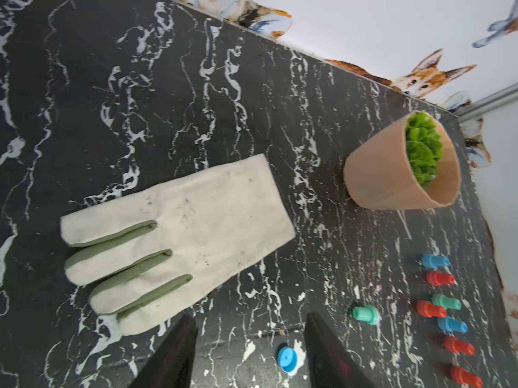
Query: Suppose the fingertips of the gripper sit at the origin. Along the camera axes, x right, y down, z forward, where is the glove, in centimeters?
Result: (-9.2, -0.7, 16.6)
